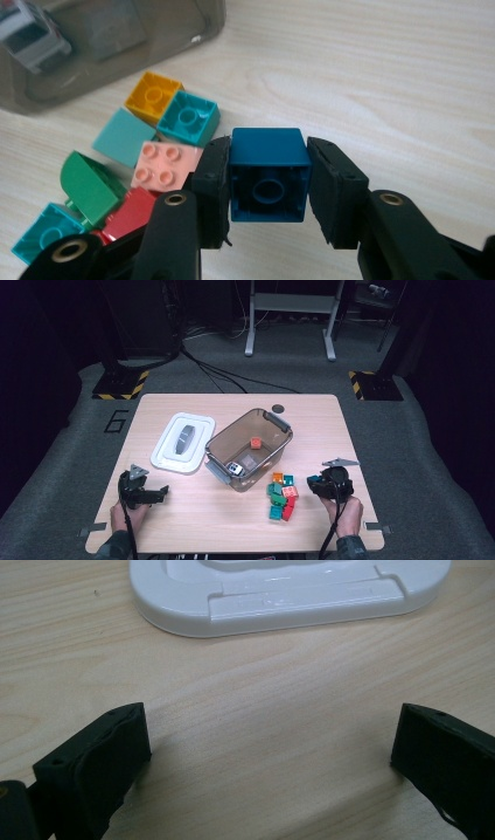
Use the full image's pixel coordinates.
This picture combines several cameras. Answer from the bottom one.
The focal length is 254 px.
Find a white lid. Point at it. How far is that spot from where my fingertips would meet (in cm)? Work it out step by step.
Where the fingertips would meet: at (270, 714), depth ≈ 11.2 cm
White lid: at (280, 595), depth ≈ 12.0 cm
Forward = object depth - fingertip depth = 12.0 - 11.2 = 0.8 cm
Right of the fingertips ≈ 0.6 cm
Down from the fingertips ≈ -5.6 cm
Total distance = √(forward² + right² + down²) = √(0.8² + 0.6² + (-5.6)²) = 5.7 cm
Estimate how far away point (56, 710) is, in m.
0.106
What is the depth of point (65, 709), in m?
0.107
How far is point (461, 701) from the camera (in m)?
0.107
